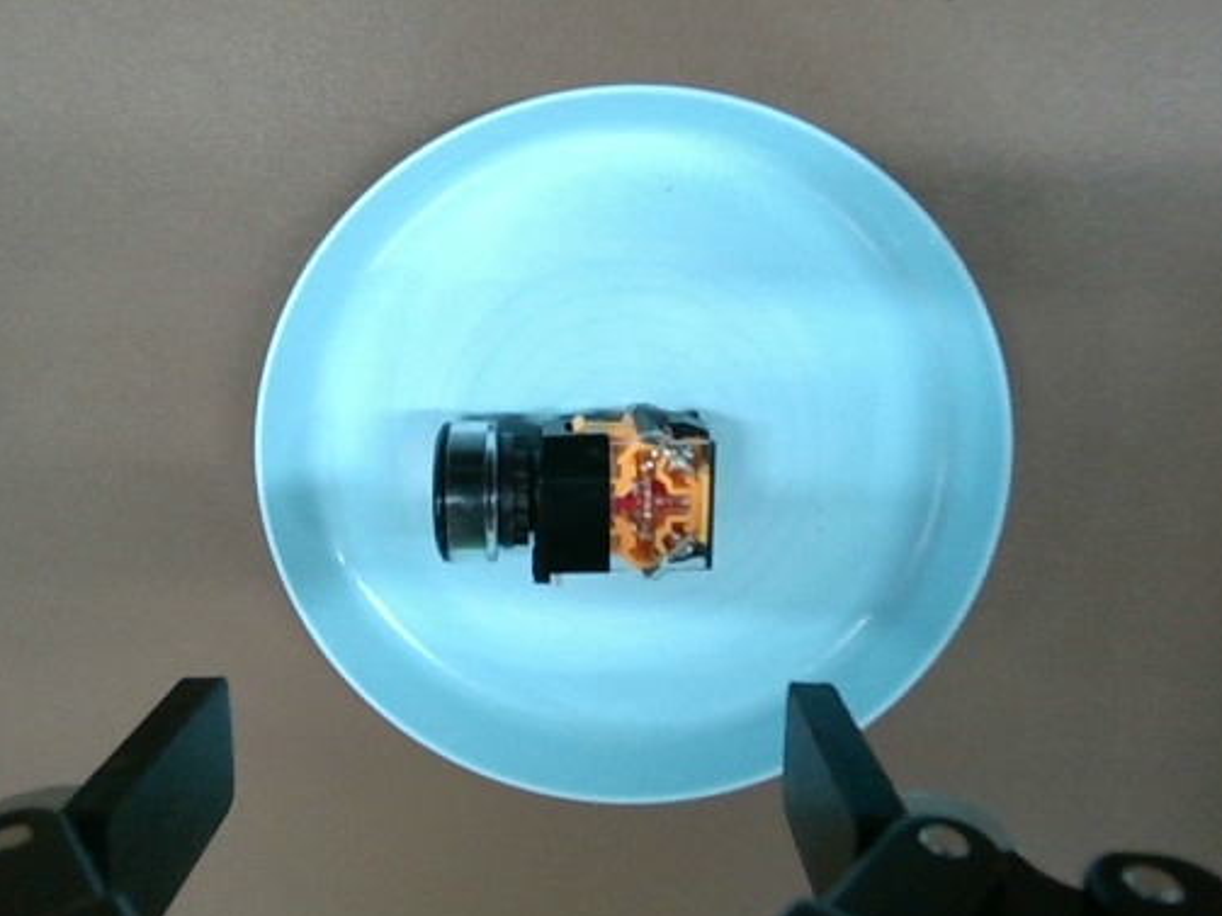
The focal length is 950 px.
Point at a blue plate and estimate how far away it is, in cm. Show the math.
Location: (851, 273)
Edge pixels: (258, 444), (1011, 444)
Apparent size = 1011 - 258 = 753 px
Physical size ~ 18.5 cm
Depth = focal length * physical size / apparent size = 950 * 18.5 / 753 = 23.3 cm
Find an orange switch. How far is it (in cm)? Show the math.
Location: (579, 496)
Edge pixels: (433, 504), (712, 485)
Apparent size = sqrt((712 - 433)**2 + (504 - 485)**2) = 280 px
Physical size ~ 6.6 cm
Depth = focal length * physical size / apparent size = 950 * 6.6 / 280 = 22.4 cm
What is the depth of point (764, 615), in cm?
25.5
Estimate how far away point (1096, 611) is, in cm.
26.1
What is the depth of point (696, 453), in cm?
22.1
